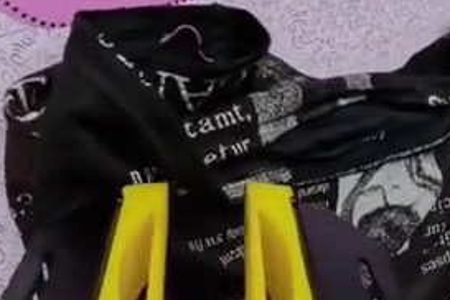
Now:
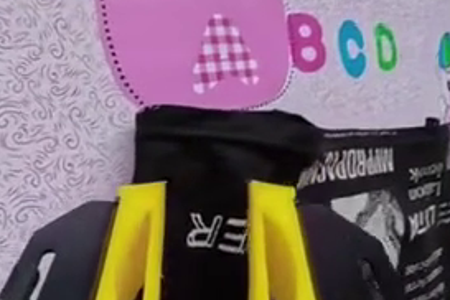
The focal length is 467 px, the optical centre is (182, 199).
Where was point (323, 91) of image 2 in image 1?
out of view
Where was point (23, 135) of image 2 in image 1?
out of view
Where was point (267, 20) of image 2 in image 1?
out of view
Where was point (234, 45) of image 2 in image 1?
out of view
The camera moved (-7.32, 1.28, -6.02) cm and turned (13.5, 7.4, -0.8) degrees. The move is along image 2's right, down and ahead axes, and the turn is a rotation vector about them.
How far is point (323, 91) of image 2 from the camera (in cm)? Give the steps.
In image 1: out of view, so can't triangulate
Estimated depth ≈ 34.6 cm
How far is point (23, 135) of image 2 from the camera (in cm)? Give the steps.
In image 1: out of view, so can't triangulate
Estimated depth ≈ 20.7 cm
